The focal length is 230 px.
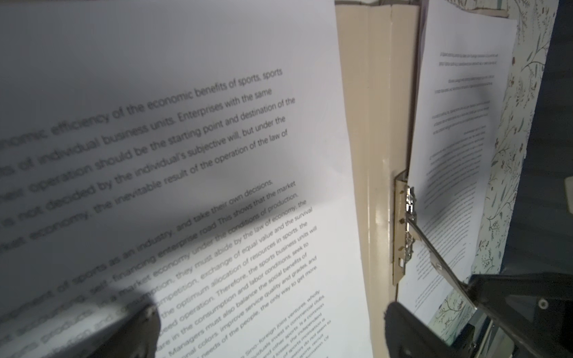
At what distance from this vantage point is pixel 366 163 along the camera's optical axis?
0.158 m

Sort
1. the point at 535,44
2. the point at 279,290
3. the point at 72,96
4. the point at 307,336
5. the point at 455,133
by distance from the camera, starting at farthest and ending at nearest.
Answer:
the point at 535,44 → the point at 455,133 → the point at 307,336 → the point at 279,290 → the point at 72,96

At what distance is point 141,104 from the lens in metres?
0.077

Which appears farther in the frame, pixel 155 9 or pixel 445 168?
pixel 445 168

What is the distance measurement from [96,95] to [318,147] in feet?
0.320

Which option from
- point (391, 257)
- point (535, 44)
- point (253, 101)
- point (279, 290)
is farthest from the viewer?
point (535, 44)

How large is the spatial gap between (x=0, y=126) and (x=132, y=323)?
0.222ft

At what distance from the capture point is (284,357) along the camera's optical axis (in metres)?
0.143

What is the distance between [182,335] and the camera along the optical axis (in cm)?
9.9

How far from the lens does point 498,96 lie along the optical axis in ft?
0.980

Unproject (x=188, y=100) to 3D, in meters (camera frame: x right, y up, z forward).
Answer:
(-0.038, 0.028, 0.086)

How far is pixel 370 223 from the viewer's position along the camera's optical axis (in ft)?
0.573

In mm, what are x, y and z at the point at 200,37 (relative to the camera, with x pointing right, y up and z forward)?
(-33, 50, 85)

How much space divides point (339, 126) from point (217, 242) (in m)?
0.090

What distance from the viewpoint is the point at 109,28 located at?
69 millimetres

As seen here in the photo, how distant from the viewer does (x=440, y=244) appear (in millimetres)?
275

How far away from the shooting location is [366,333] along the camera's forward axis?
0.660ft

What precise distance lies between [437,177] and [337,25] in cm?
17.7

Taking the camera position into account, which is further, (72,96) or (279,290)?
(279,290)

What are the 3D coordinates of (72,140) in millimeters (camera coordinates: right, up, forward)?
(-67, 11, 67)

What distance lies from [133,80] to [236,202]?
5.8 centimetres

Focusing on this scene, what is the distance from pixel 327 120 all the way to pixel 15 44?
4.70 inches
